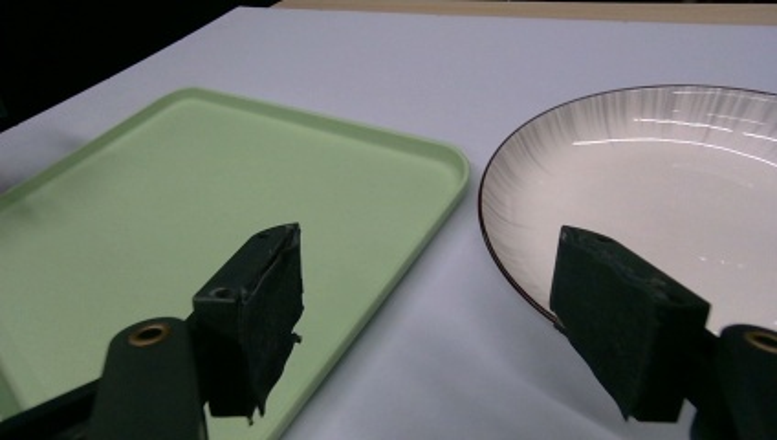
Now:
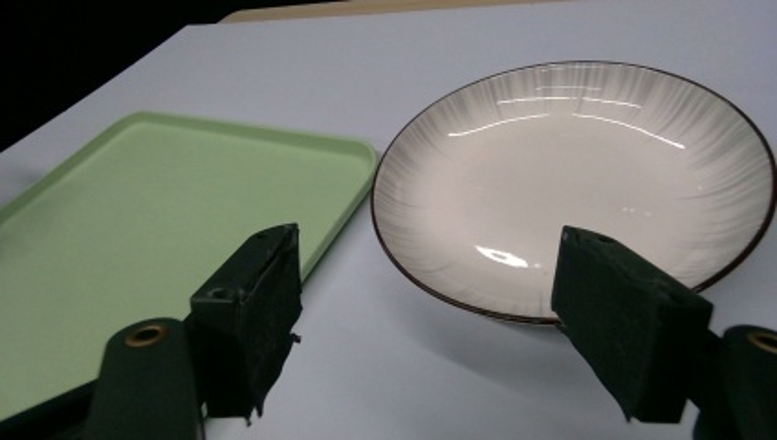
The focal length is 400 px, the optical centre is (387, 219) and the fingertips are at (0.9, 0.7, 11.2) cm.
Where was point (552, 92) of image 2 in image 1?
[674, 116]
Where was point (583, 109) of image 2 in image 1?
[711, 138]
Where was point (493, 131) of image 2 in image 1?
[601, 151]
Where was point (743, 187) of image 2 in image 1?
out of view
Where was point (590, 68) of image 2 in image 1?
[726, 95]
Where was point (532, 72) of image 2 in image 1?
[653, 92]
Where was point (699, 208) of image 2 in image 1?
out of view
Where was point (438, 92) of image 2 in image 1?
[542, 104]
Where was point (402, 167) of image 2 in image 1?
[503, 179]
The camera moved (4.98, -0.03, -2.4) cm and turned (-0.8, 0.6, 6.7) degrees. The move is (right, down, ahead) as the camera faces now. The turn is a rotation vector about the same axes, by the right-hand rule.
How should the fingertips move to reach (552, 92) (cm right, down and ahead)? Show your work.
Match in image 1: (674, 116)
Lens distortion: small
With the camera's turn undone = (674, 116) rotated by (0.8, -0.6, -6.7) degrees = (655, 78)
Shift in x = 655 − 552 = 103 px
Pixels from centre = 655 − 387 = 268 px
Depth = (focal length × move right − pixels from centre × move ahead) ÷ shift = (400 × 4.98 − 268 × (-2.4)) ÷ 103 = (1992 − (-643.2)) ÷ 103 = 2635.2 ÷ 103 = 25.6 cm
Right of the camera = (x − centre x) × depth ÷ focal length = (552 − 387) × 25.6 ÷ 400 = 10.6 cm
Down from the camera = (y − centre y) × depth ÷ focal length = (92 − 219) × 25.6 ÷ 400 = -8.1 cm
Offset = (right, down, depth) − fingertips = (10.6, -8.1, 25.6) − (0.9, 0.7, 11.2) = (9.7, -8.8, 14.4) cm
Would the fingertips close on that exact spot? no
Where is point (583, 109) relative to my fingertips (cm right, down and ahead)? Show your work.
Match in image 1: (711, 138)
Lens distortion: small
With the camera's turn undone = (711, 138) rotated by (0.8, -0.6, -6.7) degrees = (693, 96)
Shift in x = 693 − 583 = 110 px
Pixels from centre = 693 − 387 = 306 px
Depth = (focal length × move right − pixels from centre × move ahead) ÷ shift = (400 × 4.98 − 306 × (-2.4)) ÷ 110 = (1992 − (-734.4)) ÷ 110 = 2726.4 ÷ 110 = 24.8 cm
Right of the camera = (x − centre x) × depth ÷ focal length = (583 − 387) × 24.8 ÷ 400 = 12.2 cm
Down from the camera = (y − centre y) × depth ÷ focal length = (109 − 219) × 24.8 ÷ 400 = -6.8 cm
Offset = (right, down, depth) − fingertips = (12.2, -6.8, 24.8) − (0.9, 0.7, 11.2) = (11.3, -7.5, 13.6) cm
Would the fingertips close on that exact spot? no
